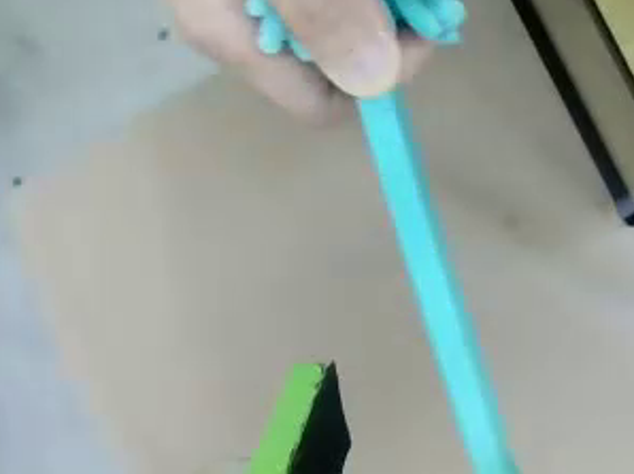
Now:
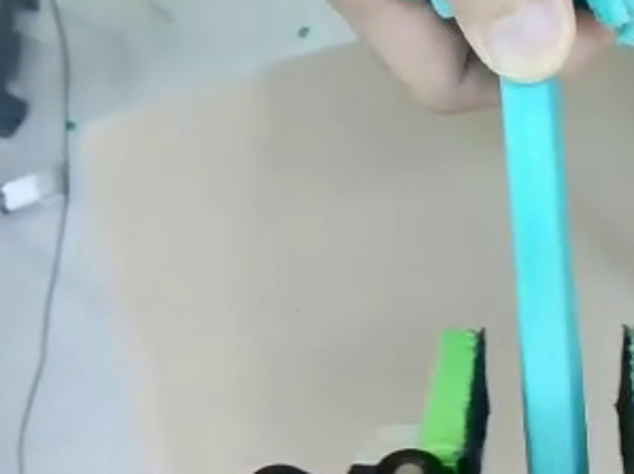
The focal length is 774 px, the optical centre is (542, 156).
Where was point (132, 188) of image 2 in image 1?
[60, 243]
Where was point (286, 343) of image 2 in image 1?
[224, 347]
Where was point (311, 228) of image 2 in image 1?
[223, 243]
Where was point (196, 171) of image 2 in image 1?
[112, 215]
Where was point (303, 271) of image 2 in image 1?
[224, 281]
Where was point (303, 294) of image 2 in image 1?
[229, 302]
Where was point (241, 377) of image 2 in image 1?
[194, 385]
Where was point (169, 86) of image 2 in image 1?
[50, 117]
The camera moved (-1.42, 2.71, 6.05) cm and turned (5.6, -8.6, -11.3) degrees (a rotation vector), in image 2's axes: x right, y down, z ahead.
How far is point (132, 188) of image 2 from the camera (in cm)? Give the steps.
Same point in image 1: (60, 243)
Lens distortion: too large to triangulate
Estimated depth ≈ 43.0 cm
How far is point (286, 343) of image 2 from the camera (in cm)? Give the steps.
Same point in image 1: (224, 347)
Lens distortion: too large to triangulate
Estimated depth ≈ 41.0 cm
